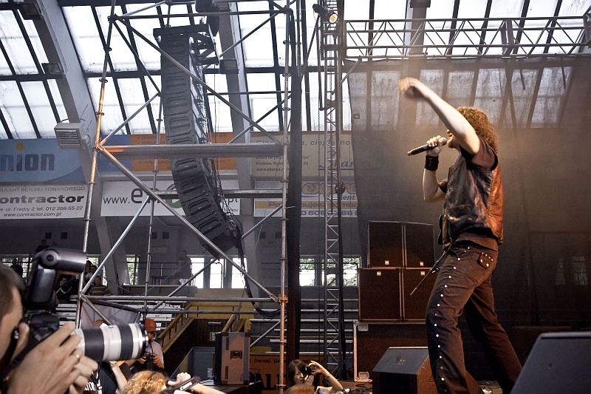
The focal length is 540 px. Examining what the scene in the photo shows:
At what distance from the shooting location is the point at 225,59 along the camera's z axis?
36.5ft

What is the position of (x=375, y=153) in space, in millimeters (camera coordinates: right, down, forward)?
(1051, -572, 7047)

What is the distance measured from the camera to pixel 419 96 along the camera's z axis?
1.91m

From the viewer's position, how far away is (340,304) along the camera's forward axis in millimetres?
5906

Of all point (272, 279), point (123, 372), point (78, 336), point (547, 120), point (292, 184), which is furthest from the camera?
point (272, 279)

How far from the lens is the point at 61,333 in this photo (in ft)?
2.73

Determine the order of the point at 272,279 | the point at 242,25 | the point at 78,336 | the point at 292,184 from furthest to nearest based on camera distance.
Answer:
the point at 272,279 → the point at 242,25 → the point at 292,184 → the point at 78,336

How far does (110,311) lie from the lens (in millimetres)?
7426

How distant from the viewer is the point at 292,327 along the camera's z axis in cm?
486

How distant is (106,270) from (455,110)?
43.2 ft

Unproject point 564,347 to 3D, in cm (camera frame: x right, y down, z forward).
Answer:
(52, 29, 104)

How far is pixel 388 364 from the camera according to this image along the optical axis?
2672mm

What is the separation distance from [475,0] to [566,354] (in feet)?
38.0

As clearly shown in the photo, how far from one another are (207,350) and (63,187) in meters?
6.85

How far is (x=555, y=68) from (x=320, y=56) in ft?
11.6

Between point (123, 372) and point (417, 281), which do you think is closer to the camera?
point (123, 372)

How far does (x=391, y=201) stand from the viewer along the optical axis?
22.4 feet

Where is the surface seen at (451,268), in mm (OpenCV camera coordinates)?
(590, 272, 2039)

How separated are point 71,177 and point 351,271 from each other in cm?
795

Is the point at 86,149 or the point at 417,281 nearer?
the point at 417,281

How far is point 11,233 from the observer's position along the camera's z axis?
51.8ft

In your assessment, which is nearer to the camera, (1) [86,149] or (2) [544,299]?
(2) [544,299]

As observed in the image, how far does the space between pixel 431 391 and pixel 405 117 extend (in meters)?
5.24
